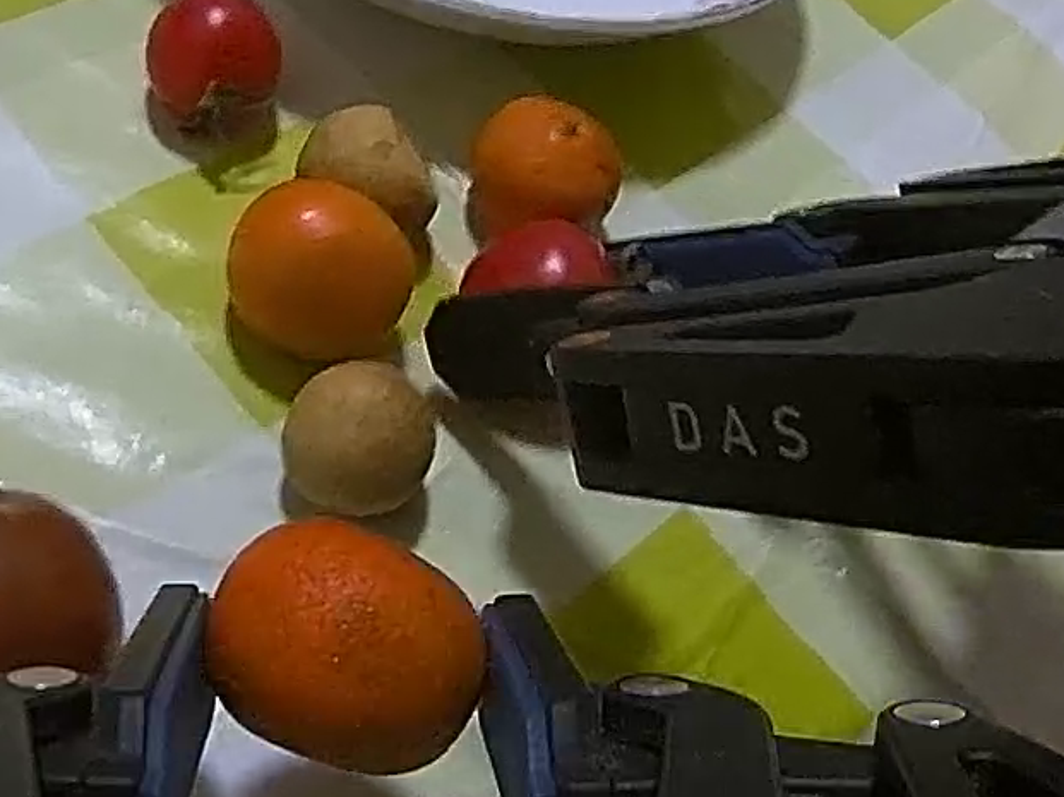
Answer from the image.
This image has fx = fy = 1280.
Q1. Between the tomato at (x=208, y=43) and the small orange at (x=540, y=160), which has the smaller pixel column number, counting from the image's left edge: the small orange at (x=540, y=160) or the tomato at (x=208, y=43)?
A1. the tomato

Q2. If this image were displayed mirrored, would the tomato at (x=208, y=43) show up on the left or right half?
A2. right

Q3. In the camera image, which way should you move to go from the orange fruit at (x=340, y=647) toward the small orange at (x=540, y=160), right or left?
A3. right

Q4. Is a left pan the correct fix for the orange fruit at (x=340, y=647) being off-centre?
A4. yes

